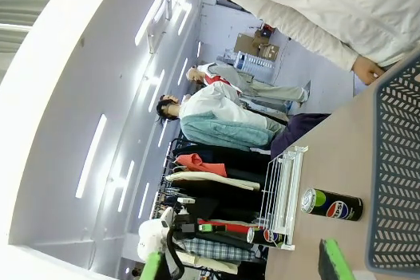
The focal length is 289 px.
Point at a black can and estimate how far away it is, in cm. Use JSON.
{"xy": [331, 203], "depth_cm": 59.8}
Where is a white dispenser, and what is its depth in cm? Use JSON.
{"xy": [283, 186], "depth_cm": 116.5}
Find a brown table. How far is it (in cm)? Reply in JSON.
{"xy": [346, 154], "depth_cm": 75.4}
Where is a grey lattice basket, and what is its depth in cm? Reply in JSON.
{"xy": [395, 194], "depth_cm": 42.0}
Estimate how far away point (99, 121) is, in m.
3.28
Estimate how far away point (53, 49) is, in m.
2.16
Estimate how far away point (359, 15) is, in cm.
58.1
